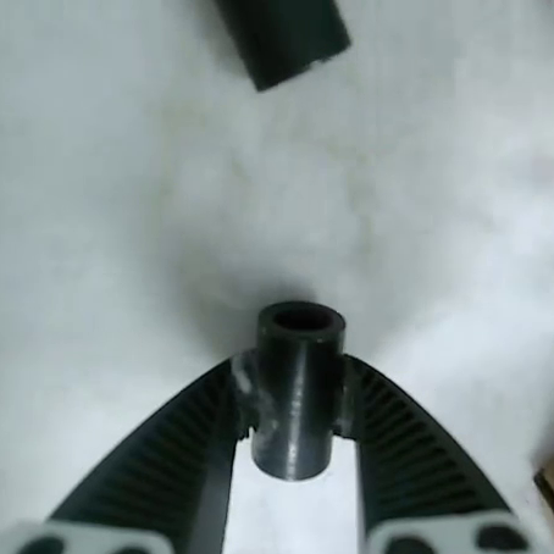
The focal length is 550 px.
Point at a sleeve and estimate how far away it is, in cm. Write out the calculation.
Pixel: (298, 414)
Opposite edges: (286, 303), (296, 481)
Apparent span = √((296 − 286)² + (481 − 303)²) = 178 px
Physical span ≈ 4.1 cm
Depth = focal length × physical span ÷ apparent span = 550 × 4.1 ÷ 178 = 12.7 cm
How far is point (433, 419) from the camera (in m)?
0.109
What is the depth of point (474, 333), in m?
0.145
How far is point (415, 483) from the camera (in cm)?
9.2
